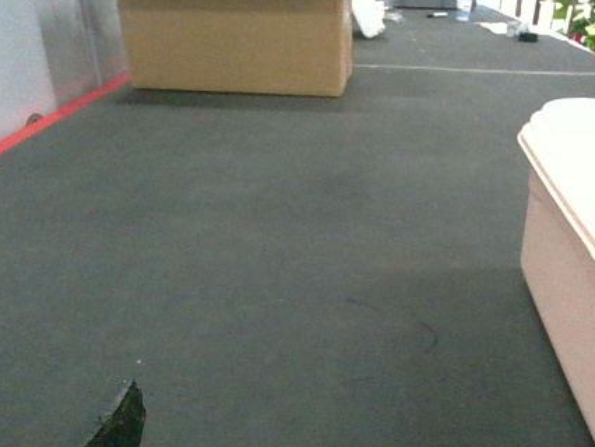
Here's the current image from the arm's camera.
- depth from camera for the surface at (254, 287)
I need it in millimetres. Just the number.
= 539
- Please tell me the depth of the surface at (590, 129) as seen from the camera. I need it in millimetres. Just the number.
= 422
- Is the surface at (55, 229) set back farther from the camera than the surface at (254, 122)? Answer yes or no.
= no
- Any idea how far the surface at (151, 161) is from the surface at (590, 129)? I need it in millimetres. Just the number.
= 627
- Which object lies further away from the lens, the surface at (440, 401) or the surface at (151, 161)?
= surface at (151, 161)
